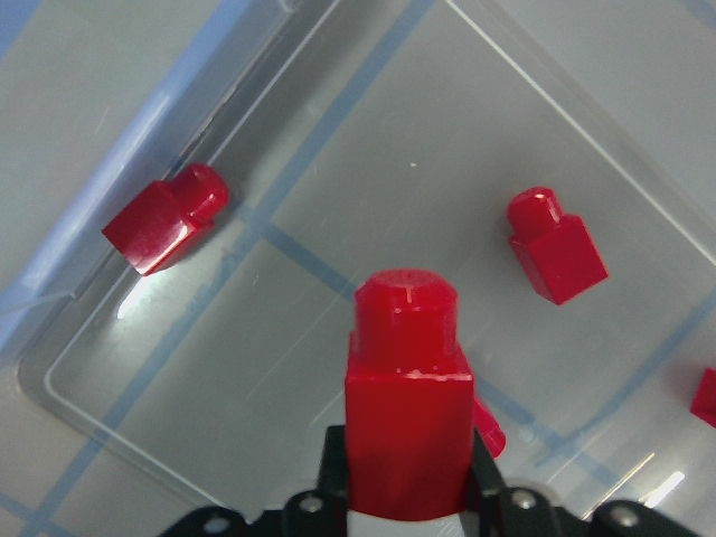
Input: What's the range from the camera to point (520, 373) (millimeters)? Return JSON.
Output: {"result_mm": 311}
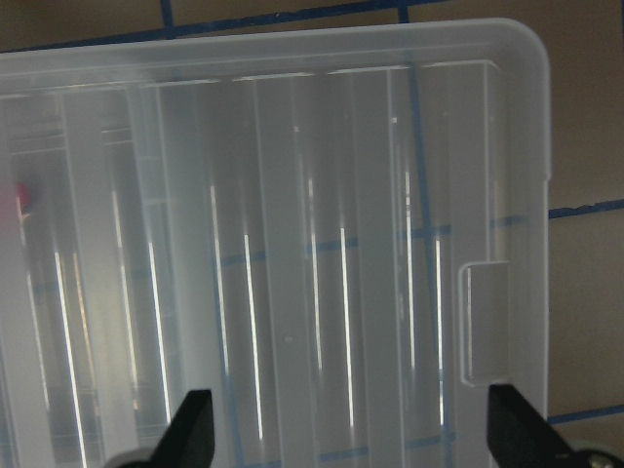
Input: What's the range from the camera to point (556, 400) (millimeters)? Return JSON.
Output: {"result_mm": 521}
